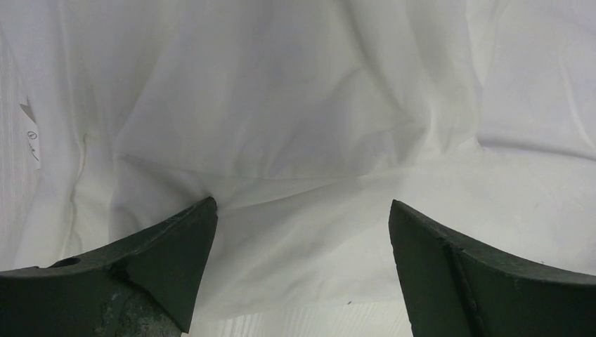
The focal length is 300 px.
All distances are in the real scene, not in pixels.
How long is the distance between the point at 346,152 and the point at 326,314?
0.122m

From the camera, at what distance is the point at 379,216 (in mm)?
192

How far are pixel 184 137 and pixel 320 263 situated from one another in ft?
0.360

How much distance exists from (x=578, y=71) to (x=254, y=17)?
0.710ft

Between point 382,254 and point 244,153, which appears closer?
point 244,153

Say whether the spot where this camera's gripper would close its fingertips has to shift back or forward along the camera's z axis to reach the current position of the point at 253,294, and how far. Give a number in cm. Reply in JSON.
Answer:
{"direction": "forward", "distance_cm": 3.0}

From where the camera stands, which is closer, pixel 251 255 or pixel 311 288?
pixel 251 255

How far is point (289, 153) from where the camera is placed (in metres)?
0.151

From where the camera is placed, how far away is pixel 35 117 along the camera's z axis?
118mm

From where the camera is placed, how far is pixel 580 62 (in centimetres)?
19.8

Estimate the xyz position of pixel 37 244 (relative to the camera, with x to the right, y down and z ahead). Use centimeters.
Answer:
(-11.9, 3.3, 13.4)

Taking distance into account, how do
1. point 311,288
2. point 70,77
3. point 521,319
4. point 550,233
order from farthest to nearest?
point 550,233
point 311,288
point 70,77
point 521,319

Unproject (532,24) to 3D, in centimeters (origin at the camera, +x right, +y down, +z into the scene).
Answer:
(13.2, -8.5, 17.3)

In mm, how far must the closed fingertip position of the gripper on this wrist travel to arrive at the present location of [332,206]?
30

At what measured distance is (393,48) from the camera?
15.1cm

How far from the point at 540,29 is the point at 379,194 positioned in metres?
0.136

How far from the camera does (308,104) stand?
148 mm

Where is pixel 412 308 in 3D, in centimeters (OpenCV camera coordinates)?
(4.2, 5.4, 11.8)

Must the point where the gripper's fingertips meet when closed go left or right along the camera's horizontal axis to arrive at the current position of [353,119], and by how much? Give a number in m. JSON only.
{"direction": "right", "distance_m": 0.027}

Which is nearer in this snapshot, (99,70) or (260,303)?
(99,70)

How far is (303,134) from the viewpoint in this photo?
15.1 centimetres

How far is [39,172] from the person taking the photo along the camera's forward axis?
12.5 cm

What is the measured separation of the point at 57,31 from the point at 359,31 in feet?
0.405

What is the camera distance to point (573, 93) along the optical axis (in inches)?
8.18

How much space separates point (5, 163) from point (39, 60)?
43 mm

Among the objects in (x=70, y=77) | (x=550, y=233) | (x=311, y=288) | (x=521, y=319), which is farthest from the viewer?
(x=550, y=233)

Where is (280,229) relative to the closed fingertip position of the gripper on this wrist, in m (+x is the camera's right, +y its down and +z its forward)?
(-0.011, 0.014, 0.015)
